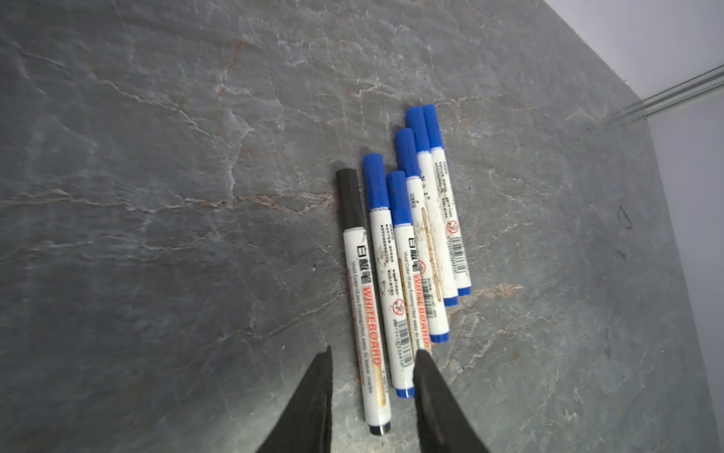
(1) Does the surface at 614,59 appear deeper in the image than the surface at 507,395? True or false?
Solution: true
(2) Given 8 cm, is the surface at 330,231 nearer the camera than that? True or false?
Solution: false
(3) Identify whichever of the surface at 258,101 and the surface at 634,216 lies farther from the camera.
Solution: the surface at 634,216
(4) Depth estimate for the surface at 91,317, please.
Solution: 10.0 cm
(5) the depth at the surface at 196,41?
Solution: 13.7 cm
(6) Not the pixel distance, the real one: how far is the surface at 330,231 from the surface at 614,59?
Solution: 65.0 cm
